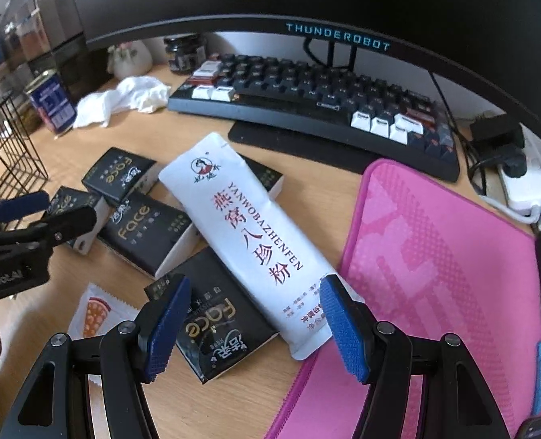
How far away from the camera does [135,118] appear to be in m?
0.232

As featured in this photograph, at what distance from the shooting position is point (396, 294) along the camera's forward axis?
0.131 m

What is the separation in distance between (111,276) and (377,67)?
33.3 cm

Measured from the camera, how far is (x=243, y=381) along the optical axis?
0.109 metres

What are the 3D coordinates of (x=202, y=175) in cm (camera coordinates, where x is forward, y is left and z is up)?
(14.1, 4.0, 2.6)

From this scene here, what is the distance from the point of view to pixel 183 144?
0.669 ft

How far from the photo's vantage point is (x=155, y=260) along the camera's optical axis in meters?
0.125

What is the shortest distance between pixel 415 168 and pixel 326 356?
16.8 centimetres

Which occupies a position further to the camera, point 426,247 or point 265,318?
point 426,247

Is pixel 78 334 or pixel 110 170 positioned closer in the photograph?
pixel 78 334

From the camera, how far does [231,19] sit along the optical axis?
5.20 inches

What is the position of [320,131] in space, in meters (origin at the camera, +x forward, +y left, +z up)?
(0.197, -0.043, 0.074)

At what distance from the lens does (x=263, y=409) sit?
10.0cm

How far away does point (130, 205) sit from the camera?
144 millimetres

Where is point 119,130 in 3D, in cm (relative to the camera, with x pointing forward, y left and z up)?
(22.1, 16.4, 9.7)

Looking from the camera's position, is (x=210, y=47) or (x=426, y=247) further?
(x=210, y=47)

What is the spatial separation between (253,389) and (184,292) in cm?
6.5

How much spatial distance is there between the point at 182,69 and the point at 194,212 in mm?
260

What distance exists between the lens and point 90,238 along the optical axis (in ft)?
0.476

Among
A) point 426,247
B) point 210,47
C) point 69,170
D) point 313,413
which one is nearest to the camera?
point 313,413

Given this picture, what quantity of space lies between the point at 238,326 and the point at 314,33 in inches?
7.06

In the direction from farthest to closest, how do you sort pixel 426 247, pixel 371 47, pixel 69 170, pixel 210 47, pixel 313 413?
pixel 210 47 → pixel 69 170 → pixel 426 247 → pixel 371 47 → pixel 313 413

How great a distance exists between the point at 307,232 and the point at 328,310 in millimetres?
70
